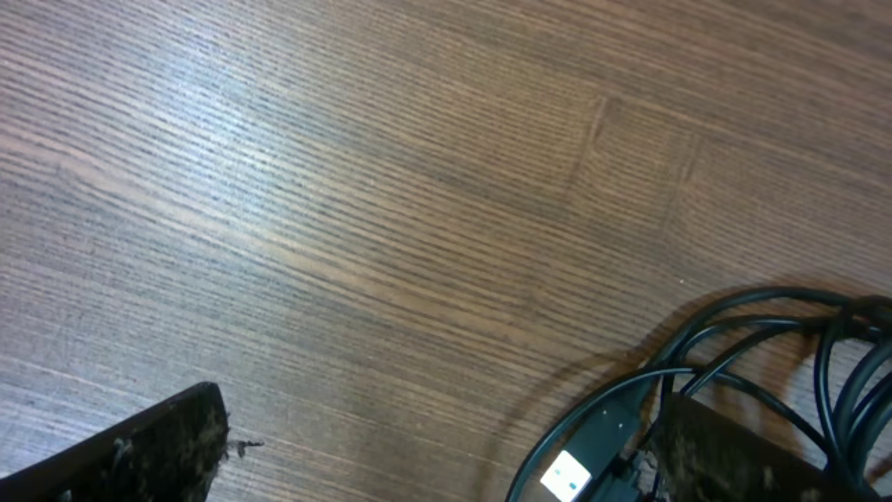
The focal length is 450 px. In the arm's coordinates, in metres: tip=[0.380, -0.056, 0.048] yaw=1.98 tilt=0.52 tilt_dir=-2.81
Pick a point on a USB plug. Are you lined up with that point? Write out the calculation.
USB plug: at (579, 467)
Where the gripper would land: (436, 362)
Gap right in the image ≈ 0.048 m
Gap up in the image ≈ -0.034 m
Image right, in the arm's axes = (cos(yaw), sin(yaw)) = (cos(1.98), sin(1.98)) = (-0.398, 0.917)
Image up, in the arm's axes = (-sin(yaw), cos(yaw)) = (-0.917, -0.398)
Move = gap right × image right + gap up × image up = 0.048 × (-0.398, 0.917) + (-0.034) × (-0.917, -0.398) = (0.012, 0.058) m
Target = tip + move = (0.380, -0.056) + (0.012, 0.058) = (0.392, 0.002) m
Distance to move = √(0.012² + 0.058²) = 0.059 m
Lined up (within 0.02 m)? 0.059 ≥ 0.02, so no
